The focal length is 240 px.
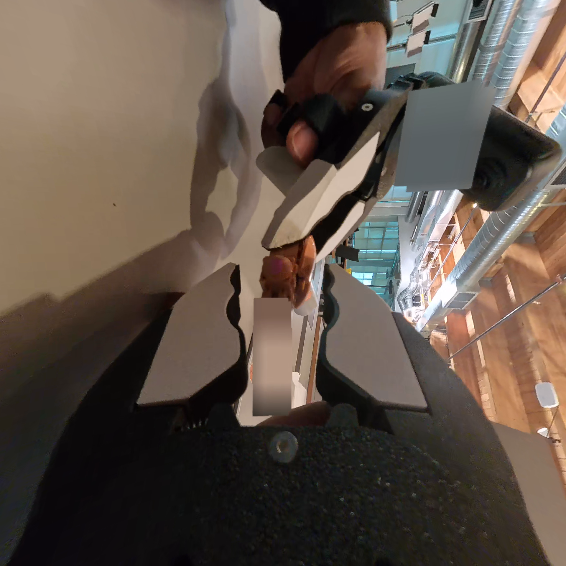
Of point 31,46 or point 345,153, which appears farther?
point 345,153

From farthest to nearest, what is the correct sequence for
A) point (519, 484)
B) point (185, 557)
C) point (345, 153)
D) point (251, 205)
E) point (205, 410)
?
point (519, 484) > point (251, 205) > point (345, 153) > point (205, 410) > point (185, 557)

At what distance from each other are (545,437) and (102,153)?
4794 millimetres

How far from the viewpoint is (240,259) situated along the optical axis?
8.40 inches

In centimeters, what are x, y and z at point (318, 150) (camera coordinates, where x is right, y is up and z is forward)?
(2.1, 7.7, 13.8)

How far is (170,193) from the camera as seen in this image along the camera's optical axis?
0.424 ft

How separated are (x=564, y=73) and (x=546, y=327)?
318.4cm

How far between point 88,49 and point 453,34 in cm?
717.6

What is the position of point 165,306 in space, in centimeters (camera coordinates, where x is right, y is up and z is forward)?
(-6.4, -1.3, 13.0)

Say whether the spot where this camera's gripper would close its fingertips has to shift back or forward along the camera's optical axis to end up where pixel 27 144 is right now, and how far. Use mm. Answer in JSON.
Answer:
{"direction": "back", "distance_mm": 71}

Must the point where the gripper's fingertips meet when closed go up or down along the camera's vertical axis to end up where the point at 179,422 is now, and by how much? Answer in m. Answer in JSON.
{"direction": "down", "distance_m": 0.044}

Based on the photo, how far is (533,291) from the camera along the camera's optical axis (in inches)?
122.72

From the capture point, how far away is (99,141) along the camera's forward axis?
0.305ft

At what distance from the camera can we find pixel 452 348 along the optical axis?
4.84 m

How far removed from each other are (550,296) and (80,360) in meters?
4.58

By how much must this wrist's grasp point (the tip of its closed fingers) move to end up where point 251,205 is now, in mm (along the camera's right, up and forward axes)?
(-30, 64, 84)

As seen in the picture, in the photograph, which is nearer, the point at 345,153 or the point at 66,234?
the point at 66,234

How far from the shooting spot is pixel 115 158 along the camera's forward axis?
0.10 m

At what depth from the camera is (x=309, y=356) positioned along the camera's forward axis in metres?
0.61

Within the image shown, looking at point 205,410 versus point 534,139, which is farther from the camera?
point 534,139

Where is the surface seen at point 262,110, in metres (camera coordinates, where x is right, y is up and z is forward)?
(-0.021, 0.176, 0.242)

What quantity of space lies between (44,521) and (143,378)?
29mm

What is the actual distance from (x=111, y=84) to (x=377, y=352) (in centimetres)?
14.5

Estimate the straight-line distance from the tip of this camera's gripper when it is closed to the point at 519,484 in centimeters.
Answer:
71.5

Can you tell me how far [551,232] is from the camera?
3.17 m

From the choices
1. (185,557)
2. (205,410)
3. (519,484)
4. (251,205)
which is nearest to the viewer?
(185,557)

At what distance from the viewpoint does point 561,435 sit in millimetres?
2441
